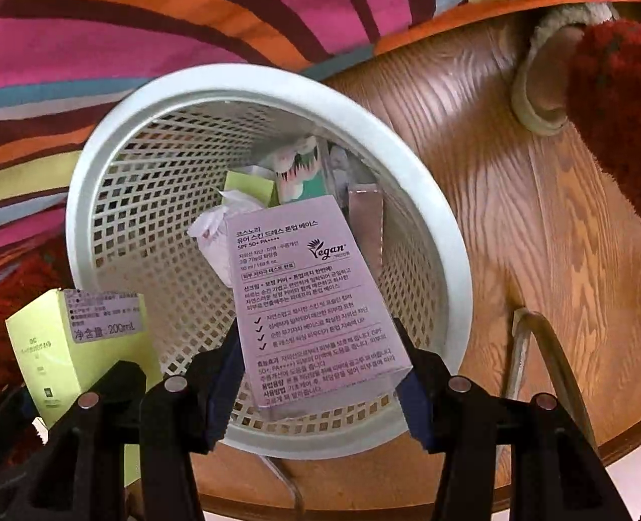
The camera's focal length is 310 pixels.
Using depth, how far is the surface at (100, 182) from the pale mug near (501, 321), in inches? Not in frame
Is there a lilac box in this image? Yes
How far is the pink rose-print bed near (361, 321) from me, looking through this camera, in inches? No pink rose-print bed in view
